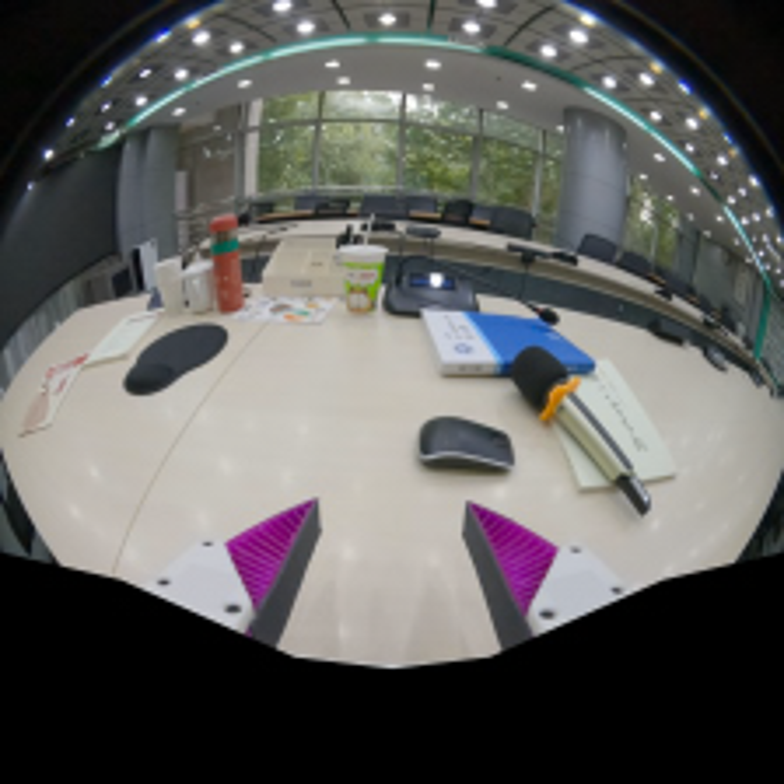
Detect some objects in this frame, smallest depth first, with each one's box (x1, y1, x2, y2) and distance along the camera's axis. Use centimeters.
1. black computer mouse: [420, 416, 514, 469], 30.2 cm
2. black and white microphone: [511, 346, 651, 514], 36.3 cm
3. black computer mouse: [126, 364, 175, 396], 37.5 cm
4. white paper notepad: [553, 360, 676, 490], 42.4 cm
5. black mouse pad: [122, 326, 228, 396], 47.1 cm
6. blue and white book: [420, 308, 595, 374], 48.8 cm
7. red bottle: [210, 214, 245, 312], 50.1 cm
8. green and white cup: [336, 245, 388, 315], 52.7 cm
9. white mug: [154, 256, 186, 315], 53.4 cm
10. white mug: [182, 262, 214, 315], 54.6 cm
11. beige box: [262, 238, 343, 298], 68.2 cm
12. black office chair: [360, 196, 406, 220], 231.3 cm
13. black office chair: [315, 200, 350, 217], 247.6 cm
14. black office chair: [441, 200, 472, 228], 251.3 cm
15. black office chair: [578, 234, 616, 266], 257.5 cm
16. black office chair: [490, 206, 536, 238], 264.5 cm
17. black office chair: [406, 196, 438, 214], 407.8 cm

